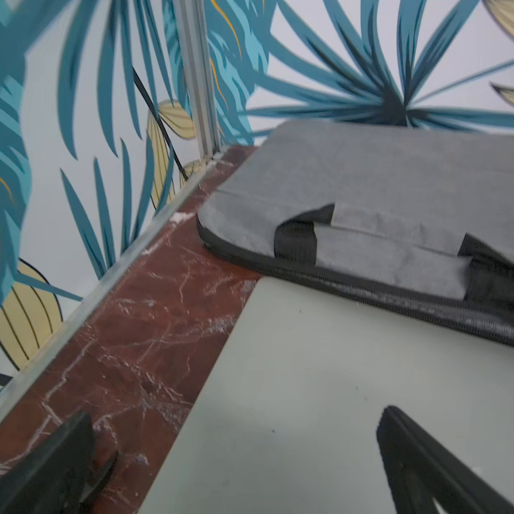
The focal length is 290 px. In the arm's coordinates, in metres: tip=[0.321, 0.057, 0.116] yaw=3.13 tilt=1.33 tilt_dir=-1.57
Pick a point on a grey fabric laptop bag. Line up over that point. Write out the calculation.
Grey fabric laptop bag: at (354, 229)
Going straight down, the gripper lands at: (243, 497)
Offset right in the picture ≈ 0.108 m
Offset up in the picture ≈ 0.177 m
Picture right, in the arm's axes = (cos(yaw), sin(yaw)) = (cos(3.13), sin(3.13)) = (-1.000, 0.012)
Picture up, in the arm's axes = (-sin(yaw), cos(yaw)) = (-0.012, -1.000)
Move = offset right * picture right + offset up * picture up = 0.108 * (-1.000, 0.012) + 0.177 * (-0.012, -1.000) = (-0.110, -0.176) m
Goal = tip + move = (0.321, 0.057) + (-0.110, -0.176) = (0.211, -0.119) m
Distance to move = sqrt((-0.110)^2 + (-0.176)^2) = 0.208 m
Lined up before moving (within 0.02 m)? 0.208 >= 0.02, so no
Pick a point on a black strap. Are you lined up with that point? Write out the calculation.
Black strap: at (500, 282)
Going straight down, the gripper lands at: (243, 497)
Offset right in the picture ≈ 0.184 m
Offset up in the picture ≈ 0.102 m
Picture right, in the arm's axes = (cos(yaw), sin(yaw)) = (cos(3.13), sin(3.13)) = (-1.000, 0.012)
Picture up, in the arm's axes = (-sin(yaw), cos(yaw)) = (-0.012, -1.000)
Move = offset right * picture right + offset up * picture up = 0.184 * (-1.000, 0.012) + 0.102 * (-0.012, -1.000) = (-0.185, -0.100) m
Goal = tip + move = (0.321, 0.057) + (-0.185, -0.100) = (0.136, -0.043) m
Distance to move = sqrt((-0.185)^2 + (-0.100)^2) = 0.210 m
Lined up (within 0.02 m)? 0.210 >= 0.02, so no
